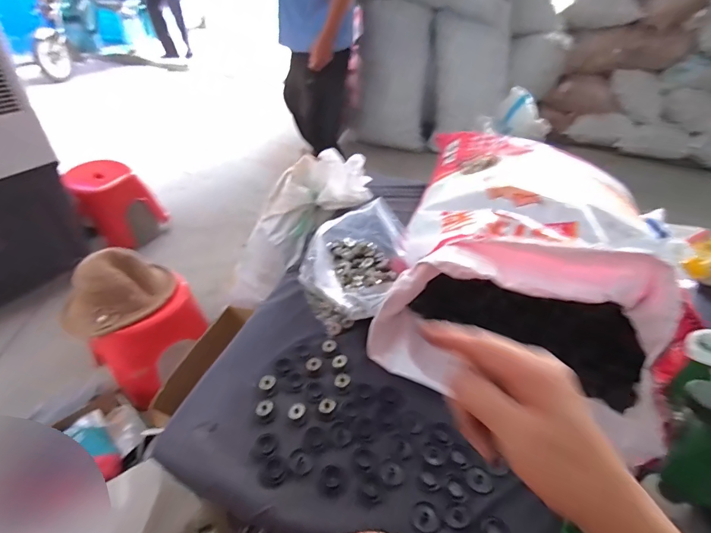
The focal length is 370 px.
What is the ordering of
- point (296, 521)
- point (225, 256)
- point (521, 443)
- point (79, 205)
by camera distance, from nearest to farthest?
point (521, 443) → point (296, 521) → point (79, 205) → point (225, 256)

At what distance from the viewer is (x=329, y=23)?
1.429 m

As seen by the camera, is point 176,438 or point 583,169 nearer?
point 176,438

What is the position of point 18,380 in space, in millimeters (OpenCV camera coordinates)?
(-948, 320, 1040)

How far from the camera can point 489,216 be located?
677 mm

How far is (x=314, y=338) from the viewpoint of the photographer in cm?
64.5

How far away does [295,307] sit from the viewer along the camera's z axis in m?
0.694

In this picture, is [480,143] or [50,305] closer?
[480,143]

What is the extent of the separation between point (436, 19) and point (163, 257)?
2.220 meters

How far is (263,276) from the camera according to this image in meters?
0.988

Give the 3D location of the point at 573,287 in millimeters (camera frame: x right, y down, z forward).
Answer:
(288, 28, 488)

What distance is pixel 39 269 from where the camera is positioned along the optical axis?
1480 millimetres

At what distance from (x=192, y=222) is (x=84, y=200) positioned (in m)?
0.579

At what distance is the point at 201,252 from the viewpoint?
199.6 centimetres

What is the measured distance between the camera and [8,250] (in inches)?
52.75

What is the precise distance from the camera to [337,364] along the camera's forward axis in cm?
58.8

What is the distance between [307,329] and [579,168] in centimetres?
76.6

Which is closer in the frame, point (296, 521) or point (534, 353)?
point (534, 353)

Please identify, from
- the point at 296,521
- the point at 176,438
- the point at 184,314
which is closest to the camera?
the point at 296,521

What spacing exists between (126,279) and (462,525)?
0.918m

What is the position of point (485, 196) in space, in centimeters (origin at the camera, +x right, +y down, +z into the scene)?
(25.9, -13.9, 73.5)

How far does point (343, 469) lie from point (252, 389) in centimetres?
18.0

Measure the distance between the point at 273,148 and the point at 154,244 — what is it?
31.97 inches
